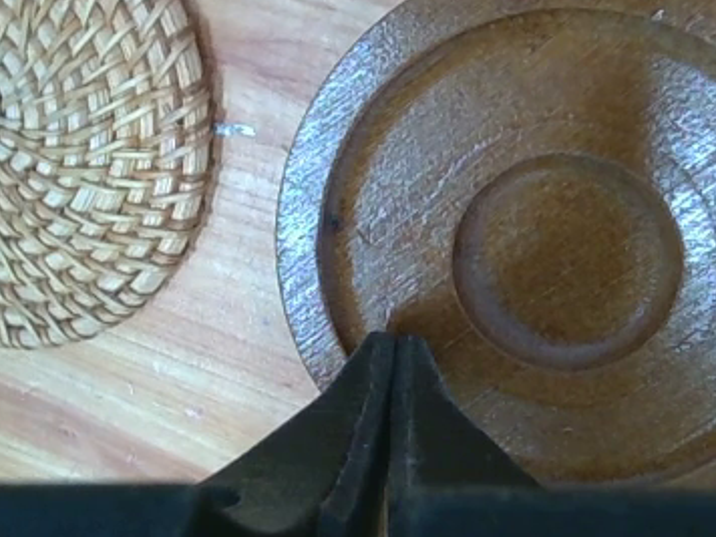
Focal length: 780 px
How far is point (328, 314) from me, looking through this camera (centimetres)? About 15.4 centimetres
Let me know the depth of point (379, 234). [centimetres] About 14.7 centimetres
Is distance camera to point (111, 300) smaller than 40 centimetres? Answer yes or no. Yes
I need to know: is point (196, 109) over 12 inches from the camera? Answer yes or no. No
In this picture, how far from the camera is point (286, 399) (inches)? About 6.8 inches
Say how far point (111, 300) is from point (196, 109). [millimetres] About 49 millimetres
